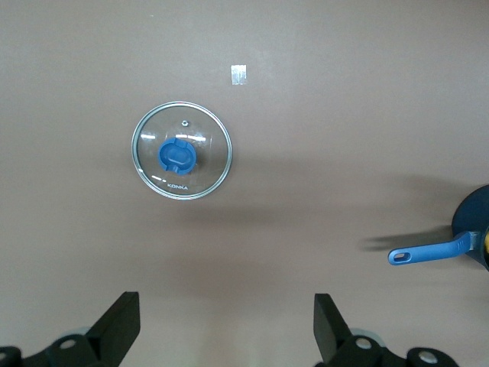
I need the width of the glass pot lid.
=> 17.1 centimetres
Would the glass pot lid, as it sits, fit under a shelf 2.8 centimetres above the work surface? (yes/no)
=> no
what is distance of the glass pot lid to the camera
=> 46.7 centimetres
